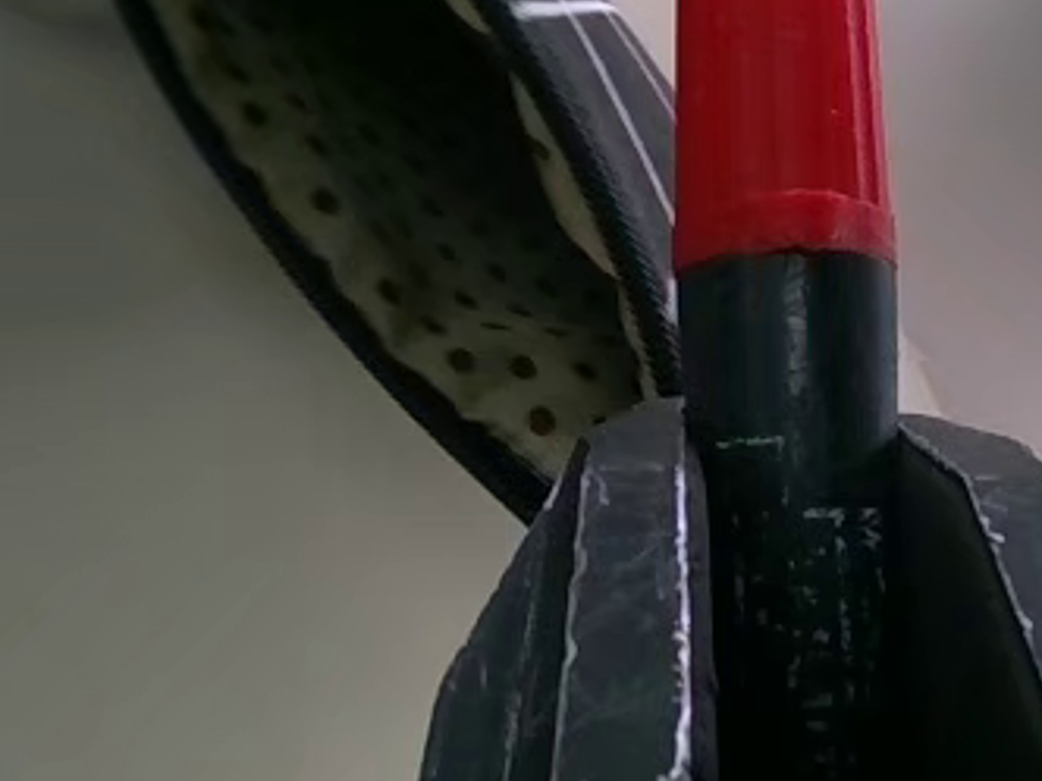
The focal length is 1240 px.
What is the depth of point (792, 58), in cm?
9.6
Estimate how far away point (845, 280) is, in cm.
9.1
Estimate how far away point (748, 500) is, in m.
0.084
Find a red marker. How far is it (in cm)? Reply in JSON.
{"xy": [786, 224], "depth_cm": 9.2}
